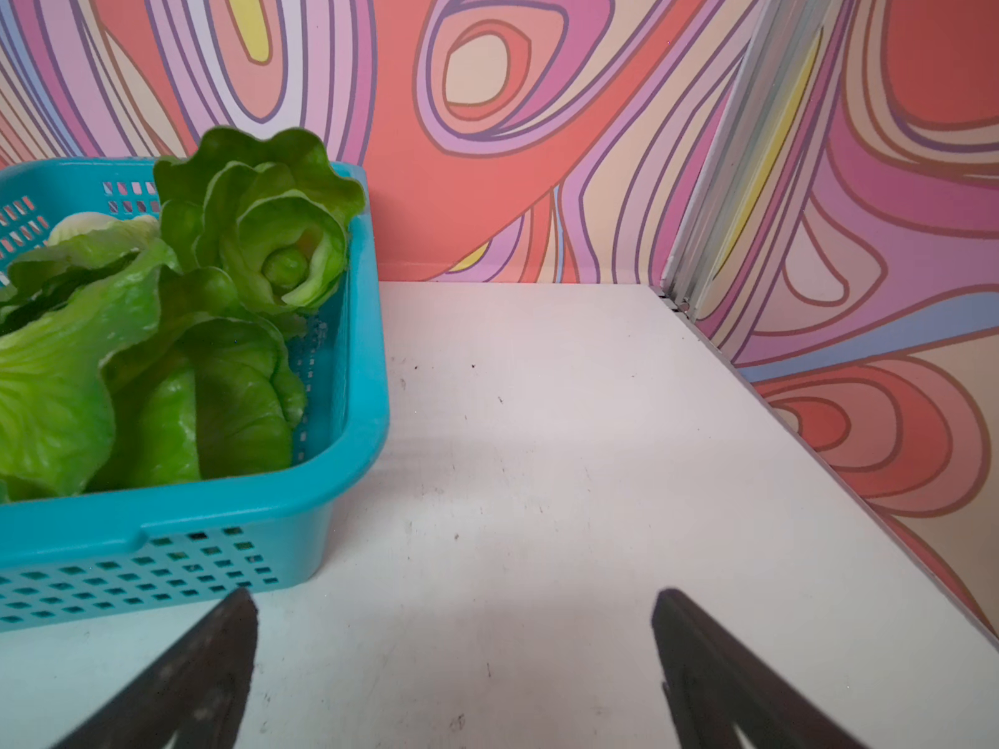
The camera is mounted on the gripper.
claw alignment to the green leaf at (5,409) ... left: 15.3 cm / up: 1.4 cm
